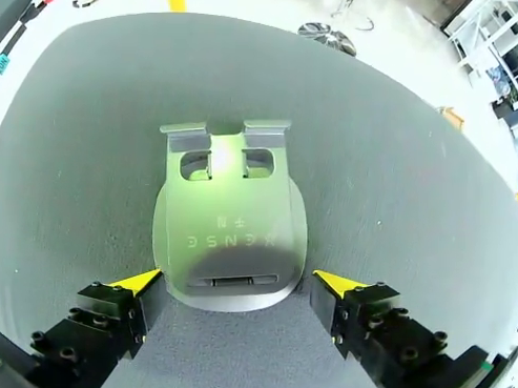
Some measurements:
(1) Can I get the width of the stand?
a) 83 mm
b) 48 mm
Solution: a)
